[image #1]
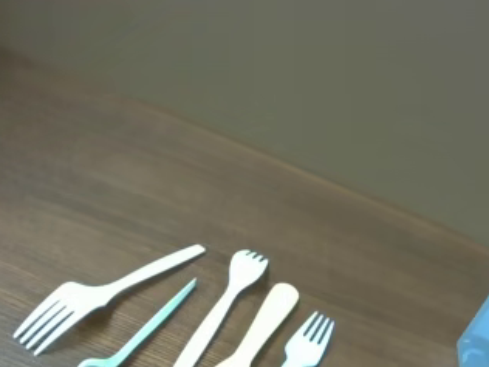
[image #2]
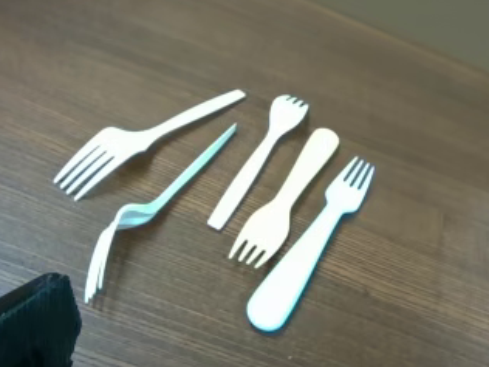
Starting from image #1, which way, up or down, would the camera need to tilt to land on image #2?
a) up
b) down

b

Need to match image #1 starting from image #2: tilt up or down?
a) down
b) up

b

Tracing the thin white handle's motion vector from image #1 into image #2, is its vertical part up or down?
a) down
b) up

b

